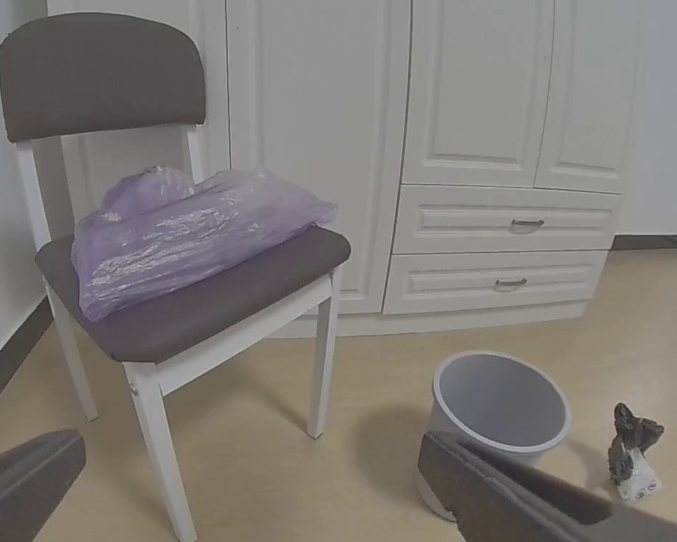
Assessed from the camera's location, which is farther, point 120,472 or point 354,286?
point 354,286

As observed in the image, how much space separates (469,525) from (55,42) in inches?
27.13

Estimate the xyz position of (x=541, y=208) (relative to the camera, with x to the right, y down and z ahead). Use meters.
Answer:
(0.580, -0.167, 1.018)

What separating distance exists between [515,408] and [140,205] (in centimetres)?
71.4

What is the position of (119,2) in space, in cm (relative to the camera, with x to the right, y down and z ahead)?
(-42.3, -55.9, 56.7)

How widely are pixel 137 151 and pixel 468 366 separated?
31.54 inches

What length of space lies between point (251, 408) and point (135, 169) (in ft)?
1.96

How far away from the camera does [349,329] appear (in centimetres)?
106.9

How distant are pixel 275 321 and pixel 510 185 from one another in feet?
2.56

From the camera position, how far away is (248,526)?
55.0 cm

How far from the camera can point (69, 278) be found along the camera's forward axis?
380 mm

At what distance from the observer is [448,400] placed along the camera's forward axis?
0.68 m

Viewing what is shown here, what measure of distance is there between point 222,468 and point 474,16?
3.602 feet

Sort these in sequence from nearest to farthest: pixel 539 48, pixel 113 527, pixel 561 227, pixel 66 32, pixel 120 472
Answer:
1. pixel 66 32
2. pixel 113 527
3. pixel 120 472
4. pixel 539 48
5. pixel 561 227

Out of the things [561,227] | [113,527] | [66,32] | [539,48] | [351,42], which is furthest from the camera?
[561,227]

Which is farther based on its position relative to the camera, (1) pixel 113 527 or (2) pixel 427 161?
(2) pixel 427 161

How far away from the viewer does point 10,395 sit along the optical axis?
0.66 metres

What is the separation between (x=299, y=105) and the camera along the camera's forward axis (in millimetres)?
760

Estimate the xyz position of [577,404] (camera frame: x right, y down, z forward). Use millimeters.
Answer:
(626, 338, 887)

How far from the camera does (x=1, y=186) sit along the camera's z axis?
687mm

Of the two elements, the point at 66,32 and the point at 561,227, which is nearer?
the point at 66,32

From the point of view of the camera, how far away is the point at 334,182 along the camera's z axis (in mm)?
856

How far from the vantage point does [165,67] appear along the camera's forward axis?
0.57m
